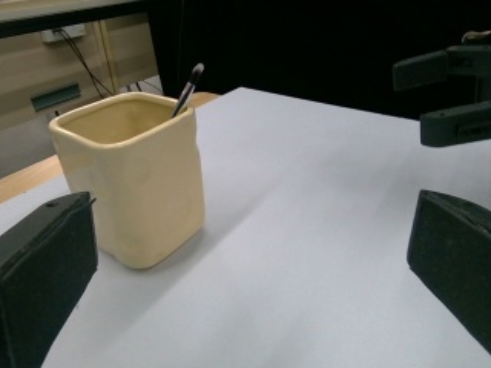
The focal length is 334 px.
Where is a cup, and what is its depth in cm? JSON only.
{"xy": [131, 177], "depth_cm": 20.4}
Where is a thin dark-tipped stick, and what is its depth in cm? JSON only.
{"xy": [188, 88], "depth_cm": 22.8}
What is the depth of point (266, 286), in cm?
23.8
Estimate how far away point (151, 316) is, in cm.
22.3
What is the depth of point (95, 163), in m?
0.202
